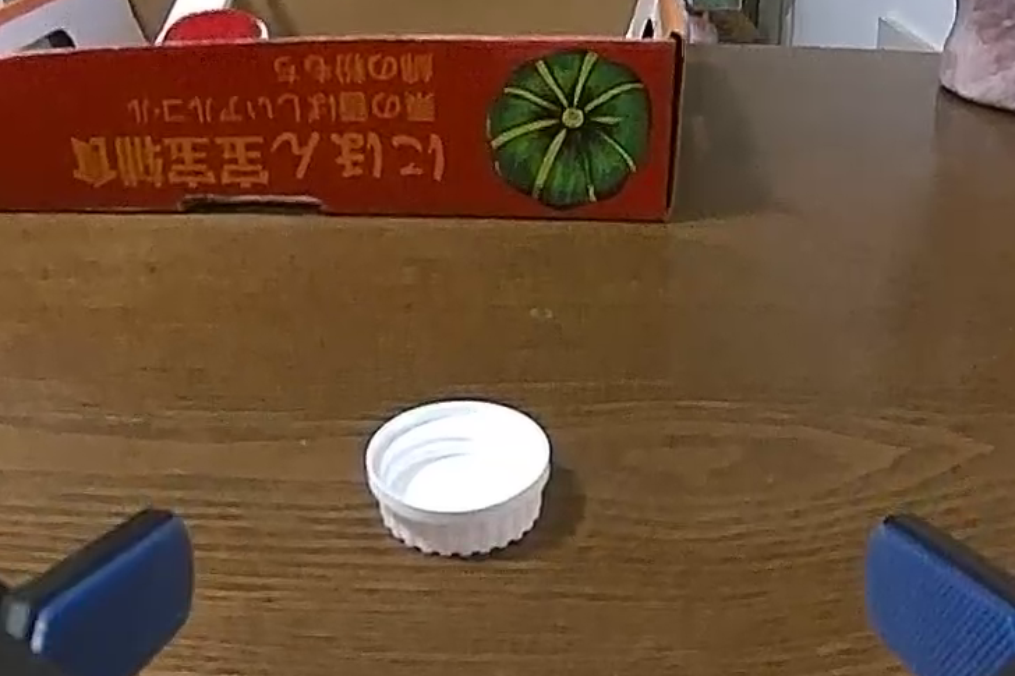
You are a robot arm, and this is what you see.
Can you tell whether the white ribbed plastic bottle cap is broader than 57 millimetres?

no

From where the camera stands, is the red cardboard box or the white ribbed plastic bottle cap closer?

The white ribbed plastic bottle cap is closest.

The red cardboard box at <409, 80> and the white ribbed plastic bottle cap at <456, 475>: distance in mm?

My estimate is 180 millimetres.

